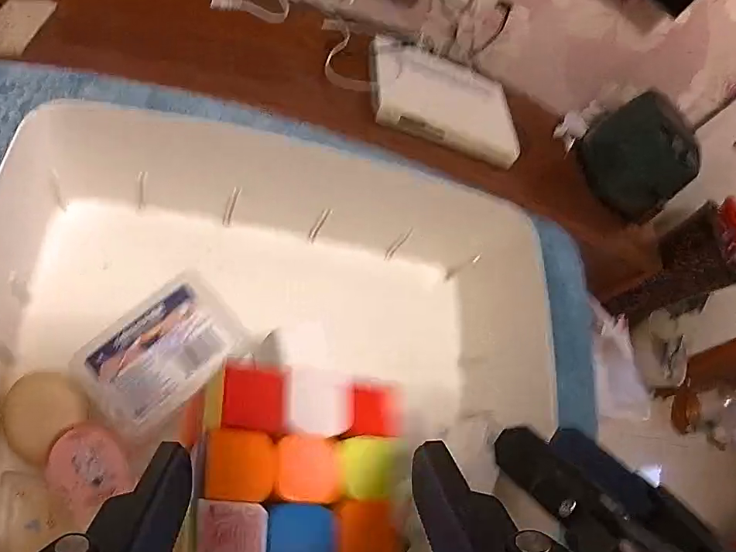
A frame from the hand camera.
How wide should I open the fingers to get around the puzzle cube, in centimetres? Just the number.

2.9

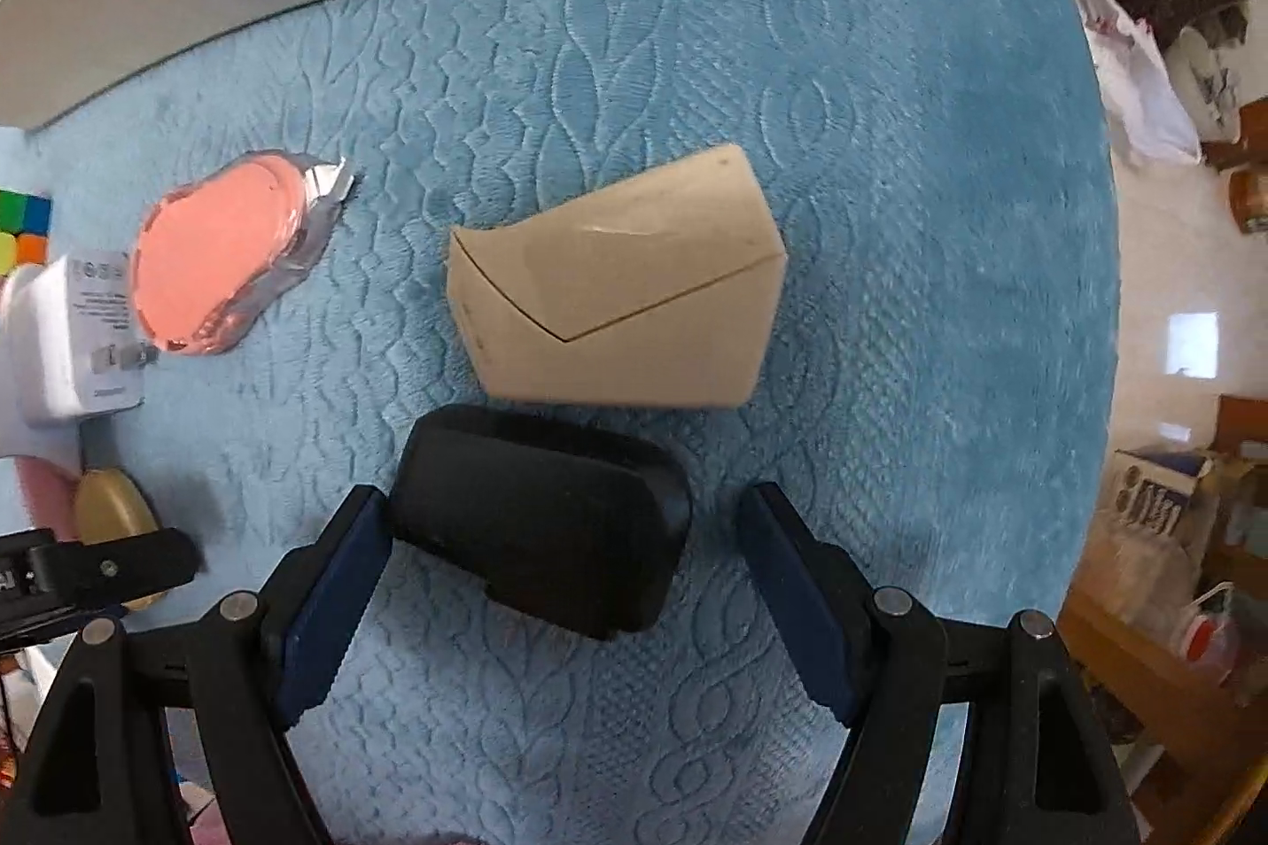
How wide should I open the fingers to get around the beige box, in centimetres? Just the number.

4.0

